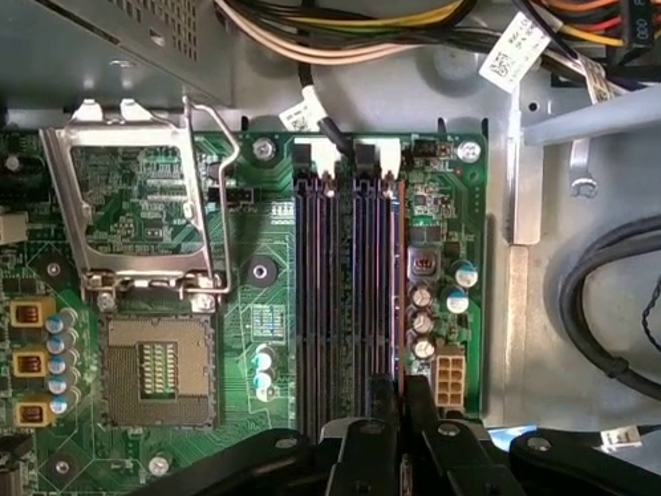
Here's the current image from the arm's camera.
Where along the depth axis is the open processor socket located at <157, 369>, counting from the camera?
7.7 in.
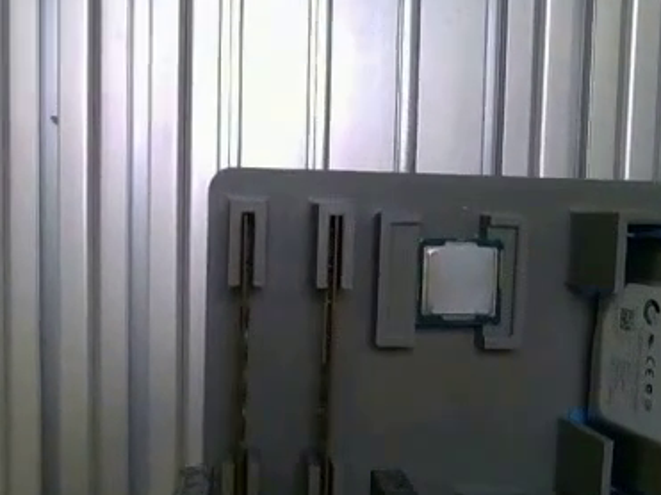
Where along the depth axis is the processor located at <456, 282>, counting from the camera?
12.1 in.
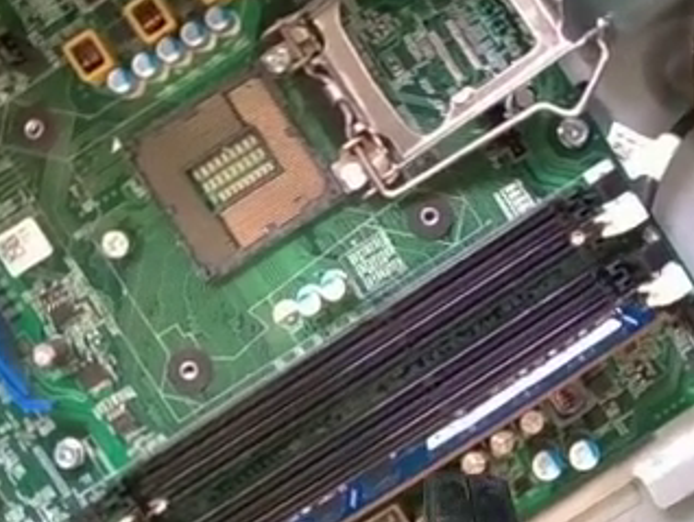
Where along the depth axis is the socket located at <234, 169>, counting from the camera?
8.9 in.
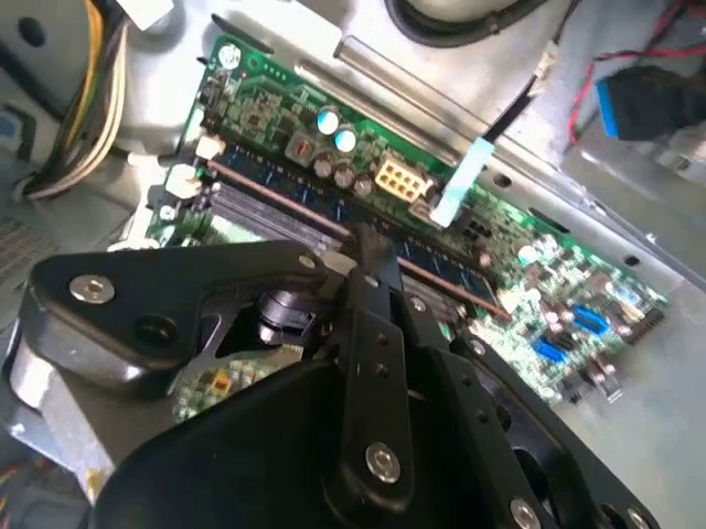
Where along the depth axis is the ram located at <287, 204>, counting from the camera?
6.3 in.
